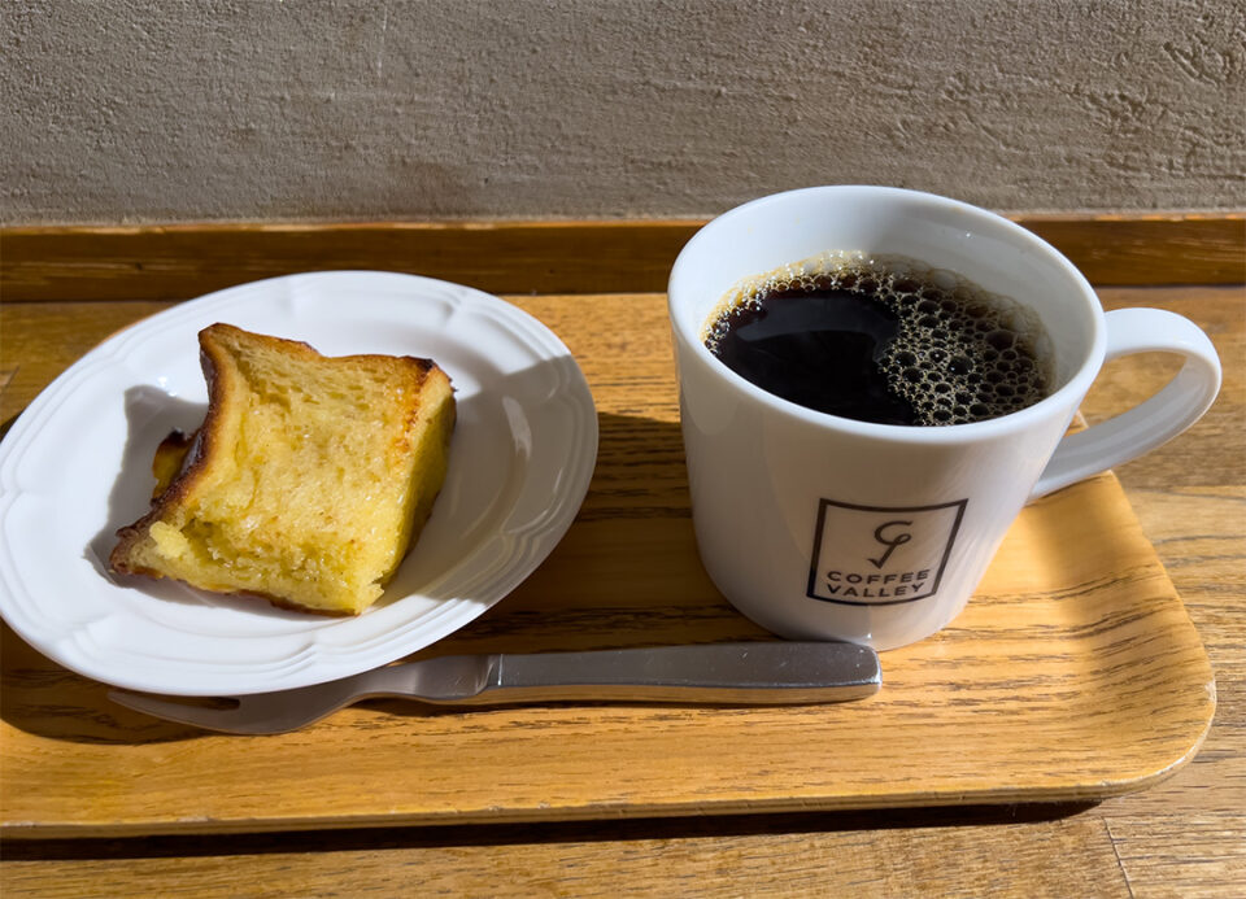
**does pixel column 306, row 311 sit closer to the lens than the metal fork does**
No.

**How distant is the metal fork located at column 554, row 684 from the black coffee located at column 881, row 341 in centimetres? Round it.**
About 10 centimeters apart.

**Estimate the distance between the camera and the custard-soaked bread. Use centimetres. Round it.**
It's 30 centimeters away.

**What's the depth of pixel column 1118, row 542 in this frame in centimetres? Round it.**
The depth is 31 centimeters.

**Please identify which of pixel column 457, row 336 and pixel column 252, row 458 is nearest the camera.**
Pixel column 252, row 458, I think.

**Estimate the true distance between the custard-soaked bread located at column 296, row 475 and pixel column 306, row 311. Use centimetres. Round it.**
approx 7 centimeters

